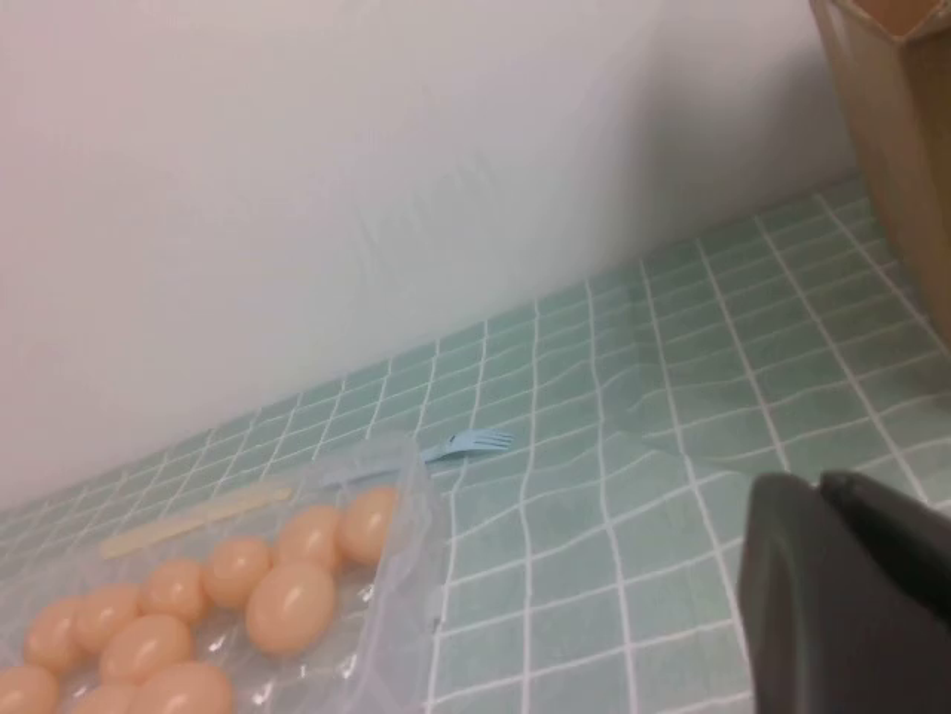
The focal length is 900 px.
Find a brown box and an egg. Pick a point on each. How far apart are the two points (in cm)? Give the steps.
Brown box: pixel (886, 45), depth ≈ 32.6 cm
Egg: pixel (291, 603), depth ≈ 43.7 cm
Gap across the image ≈ 33.0 cm
Depth gap = 43.7 − 32.6 = 11.1 cm
Total distance = √(gap across the image² + depth gap²) = √(33.0² + 11.1²) = 34.8 cm
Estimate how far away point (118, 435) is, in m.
0.808
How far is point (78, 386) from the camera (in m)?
0.784
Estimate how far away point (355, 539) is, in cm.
47.2
